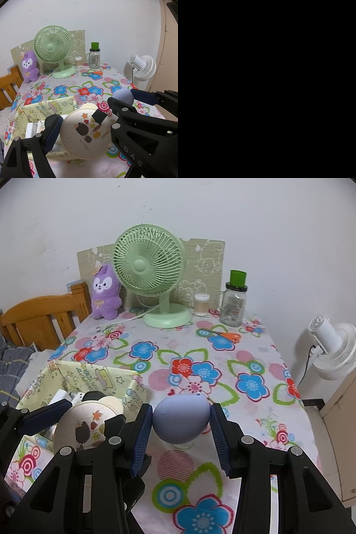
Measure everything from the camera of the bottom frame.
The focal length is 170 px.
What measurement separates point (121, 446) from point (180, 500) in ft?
0.631

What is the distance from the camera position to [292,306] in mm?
599

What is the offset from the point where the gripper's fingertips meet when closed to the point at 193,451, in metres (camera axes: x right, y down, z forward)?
(0.022, 0.108, 0.112)

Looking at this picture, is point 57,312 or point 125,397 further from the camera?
point 57,312

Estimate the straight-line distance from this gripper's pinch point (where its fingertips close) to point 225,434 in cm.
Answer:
5.0

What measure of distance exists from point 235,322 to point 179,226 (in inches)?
15.81

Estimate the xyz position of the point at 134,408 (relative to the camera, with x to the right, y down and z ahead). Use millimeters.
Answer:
(-61, 74, 225)

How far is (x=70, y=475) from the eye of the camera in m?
0.048

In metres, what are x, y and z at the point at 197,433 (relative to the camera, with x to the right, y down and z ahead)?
(0.014, 0.055, 0.110)

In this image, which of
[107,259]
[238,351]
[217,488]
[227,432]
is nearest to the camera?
[227,432]

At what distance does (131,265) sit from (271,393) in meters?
0.461

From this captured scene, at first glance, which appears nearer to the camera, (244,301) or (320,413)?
(244,301)

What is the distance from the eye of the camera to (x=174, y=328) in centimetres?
53.5

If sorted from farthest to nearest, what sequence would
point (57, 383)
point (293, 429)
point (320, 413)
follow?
point (320, 413), point (57, 383), point (293, 429)

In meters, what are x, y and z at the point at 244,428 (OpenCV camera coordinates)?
(0.119, 0.129, 0.266)

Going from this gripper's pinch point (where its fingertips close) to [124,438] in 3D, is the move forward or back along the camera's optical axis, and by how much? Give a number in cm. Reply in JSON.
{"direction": "back", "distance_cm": 4.8}

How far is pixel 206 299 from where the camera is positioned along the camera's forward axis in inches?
22.41

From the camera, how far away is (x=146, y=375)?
0.373m

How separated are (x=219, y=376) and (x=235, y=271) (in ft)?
1.084

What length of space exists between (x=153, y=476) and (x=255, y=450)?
0.211 metres

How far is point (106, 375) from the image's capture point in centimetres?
25.6

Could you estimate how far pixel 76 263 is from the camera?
55.9cm

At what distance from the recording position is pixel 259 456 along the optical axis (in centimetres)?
6.1

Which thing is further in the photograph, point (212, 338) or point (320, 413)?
point (320, 413)

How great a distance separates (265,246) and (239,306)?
28.8 centimetres

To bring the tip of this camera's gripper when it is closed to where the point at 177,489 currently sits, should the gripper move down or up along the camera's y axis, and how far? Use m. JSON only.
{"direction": "down", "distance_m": 0.150}

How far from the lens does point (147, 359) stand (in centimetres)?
41.8
